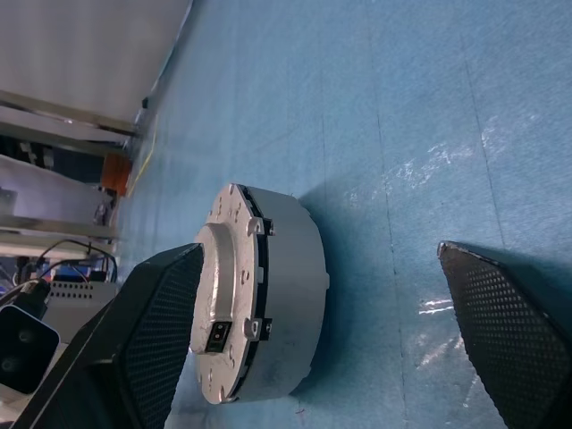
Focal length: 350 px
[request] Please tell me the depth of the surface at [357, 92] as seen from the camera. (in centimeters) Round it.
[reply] About 16 centimeters.
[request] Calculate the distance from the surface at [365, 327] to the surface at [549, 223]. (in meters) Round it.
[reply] About 0.07 meters.
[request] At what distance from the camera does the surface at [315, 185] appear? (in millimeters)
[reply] About 179 millimeters.
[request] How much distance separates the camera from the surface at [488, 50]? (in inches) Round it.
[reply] About 4 inches.
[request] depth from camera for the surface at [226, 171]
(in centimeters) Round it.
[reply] About 30 centimeters.
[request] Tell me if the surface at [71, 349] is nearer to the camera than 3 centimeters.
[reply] Nope.
